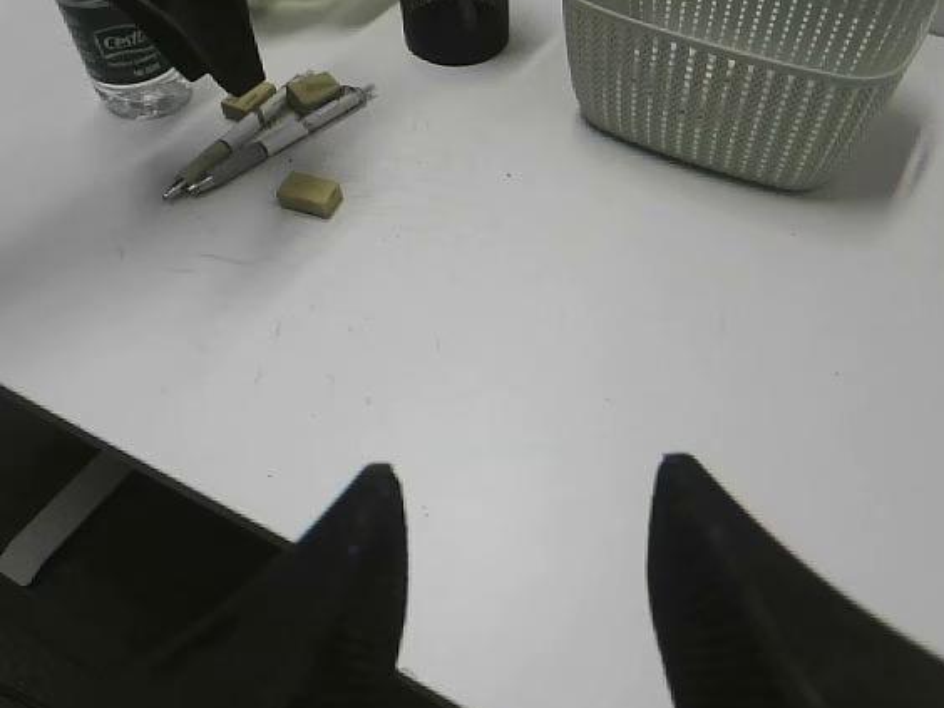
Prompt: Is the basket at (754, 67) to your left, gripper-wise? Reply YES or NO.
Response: NO

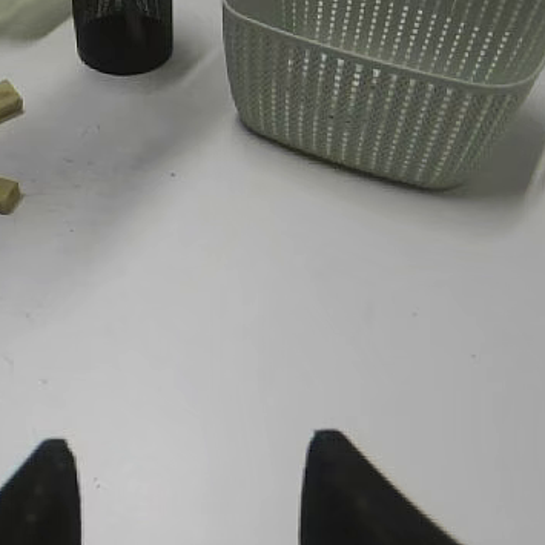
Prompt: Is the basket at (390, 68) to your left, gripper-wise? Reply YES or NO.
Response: NO

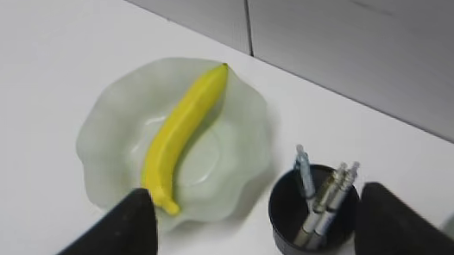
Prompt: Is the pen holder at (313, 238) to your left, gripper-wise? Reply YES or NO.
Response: NO

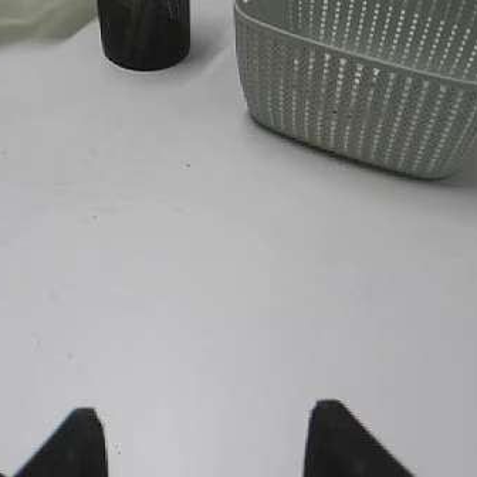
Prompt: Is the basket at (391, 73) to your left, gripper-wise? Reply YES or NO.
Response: NO

